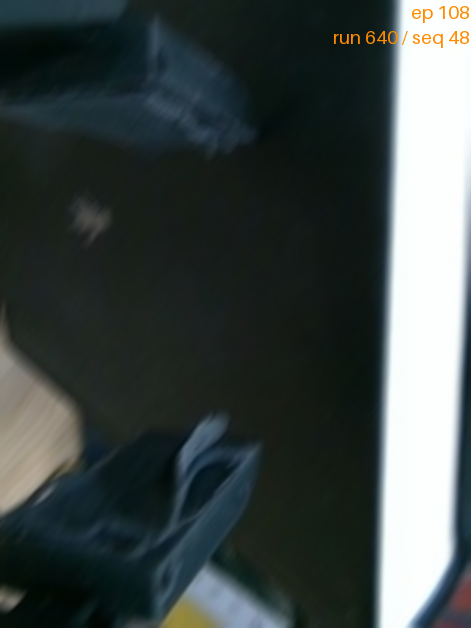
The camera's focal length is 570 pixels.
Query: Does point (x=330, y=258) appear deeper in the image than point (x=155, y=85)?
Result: Yes
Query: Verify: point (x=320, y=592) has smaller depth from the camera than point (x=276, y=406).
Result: No
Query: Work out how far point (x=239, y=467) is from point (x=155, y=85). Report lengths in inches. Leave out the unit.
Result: 2.4
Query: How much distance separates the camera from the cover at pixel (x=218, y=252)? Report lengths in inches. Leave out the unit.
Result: 4.9
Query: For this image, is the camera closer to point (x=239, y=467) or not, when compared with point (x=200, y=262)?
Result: Yes
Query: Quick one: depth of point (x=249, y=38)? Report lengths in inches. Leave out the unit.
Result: 3.5
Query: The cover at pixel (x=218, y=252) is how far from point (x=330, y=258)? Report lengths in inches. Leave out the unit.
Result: 1.0
